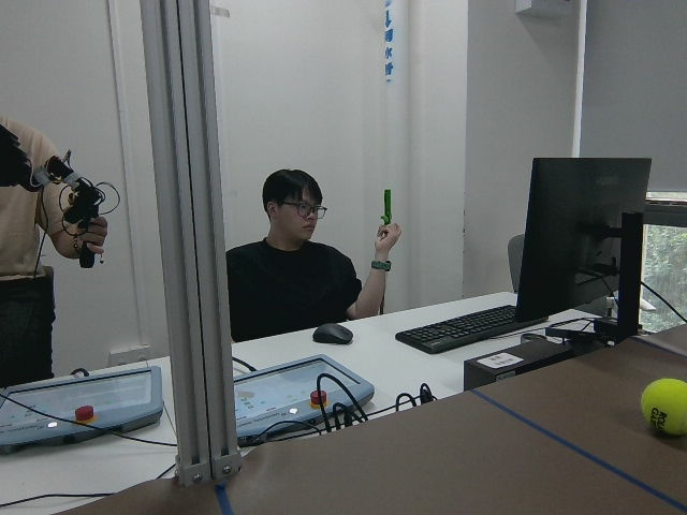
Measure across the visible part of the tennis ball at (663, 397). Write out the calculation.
Real size ≈ 6.4 cm
Edge pixels: (663, 379), (663, 431)
Size in the image = 431 - 379 = 52 px
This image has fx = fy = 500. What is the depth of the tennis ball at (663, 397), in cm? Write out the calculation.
Distance = focal length · real size / size in the image = 500 · 6.4 / 52 = 61.5 cm
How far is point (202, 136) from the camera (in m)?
0.504
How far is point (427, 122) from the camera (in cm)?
248.1
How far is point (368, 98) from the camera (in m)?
2.730
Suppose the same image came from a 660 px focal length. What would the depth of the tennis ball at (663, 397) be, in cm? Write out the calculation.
Distance = focal length · real size / size in the image = 660 · 6.4 / 52 = 81.2 cm
